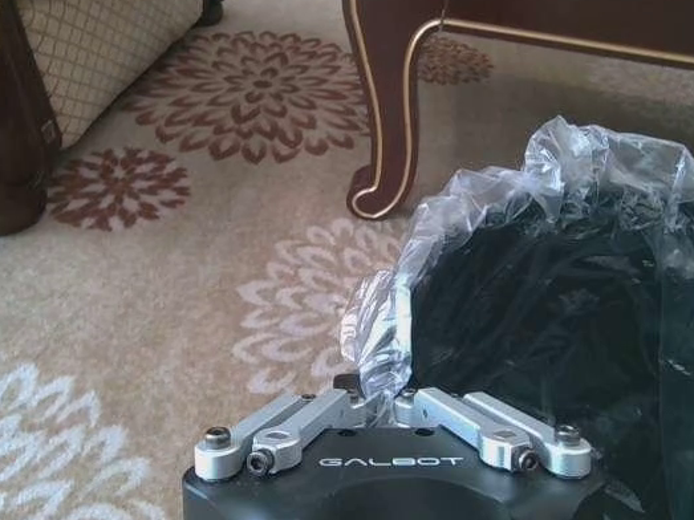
Input: Give me the range from the camera to the point at (518, 19). Tell me briefly.
Output: About 594 mm from the camera.
Input: Which one is more distant from the lens: the point at (317, 346) or the point at (457, 43)? Answer in a sentence.
Output: The farther one is the point at (457, 43).
Input: Which is nearer to us in this shot, the point at (453, 158) or the point at (67, 264)? Answer in a sentence.
Output: The nearer one is the point at (67, 264).
Input: So how far away from us is the point at (434, 173) in this picture? Tell me briefly.
Output: 939 mm.
Input: Checking: how far is the point at (208, 227) from my camera right now? Answer in a sentence.
Output: Its depth is about 782 mm.
Input: I want to know how far the point at (457, 43) is from the point at (518, 19). Tell me briefly.
Output: Straight line: 854 mm.
Input: Estimate how far the point at (67, 264) lies from the point at (453, 158) in the physical scene. Answer in a sentence.
Output: My estimate is 668 mm.
